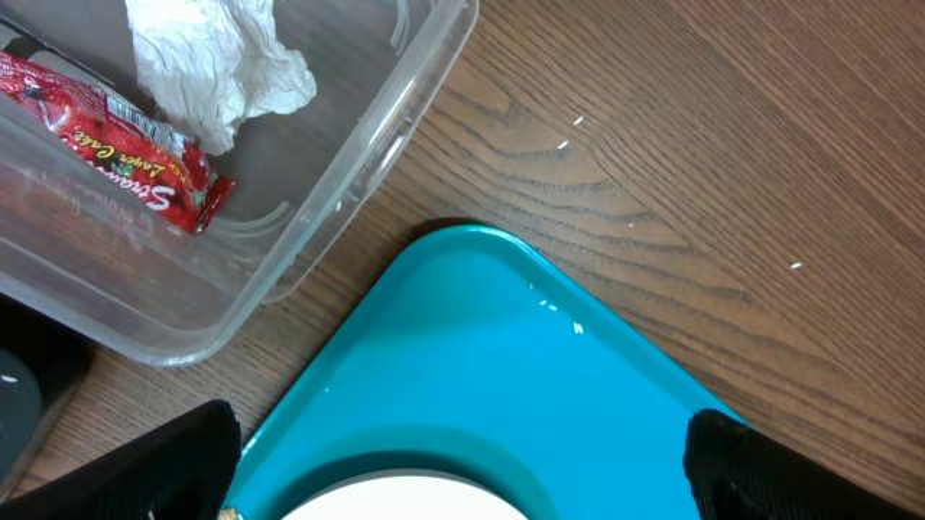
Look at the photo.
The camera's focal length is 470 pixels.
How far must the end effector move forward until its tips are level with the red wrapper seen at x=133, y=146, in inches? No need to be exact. 5 inches
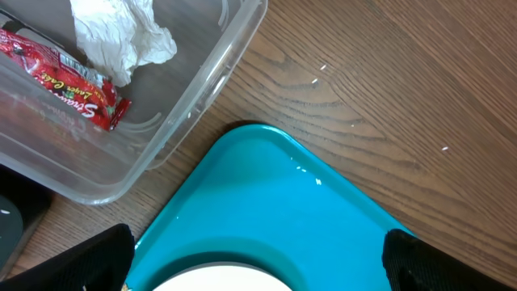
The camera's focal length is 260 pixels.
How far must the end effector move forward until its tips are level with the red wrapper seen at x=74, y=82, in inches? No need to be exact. 5 inches
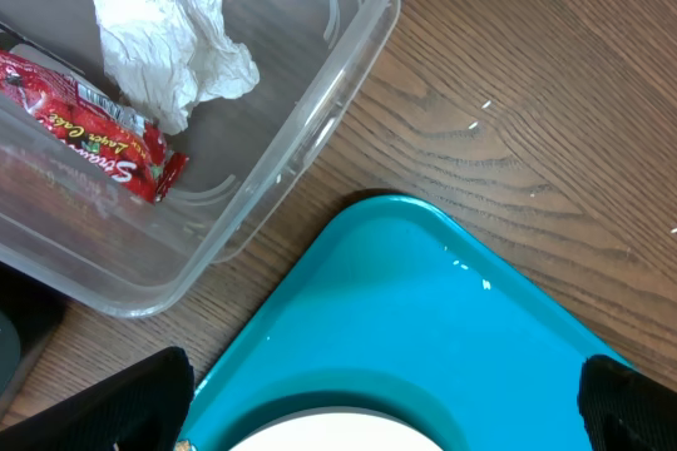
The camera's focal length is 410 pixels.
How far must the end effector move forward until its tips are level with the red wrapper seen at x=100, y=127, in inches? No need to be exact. 5 inches
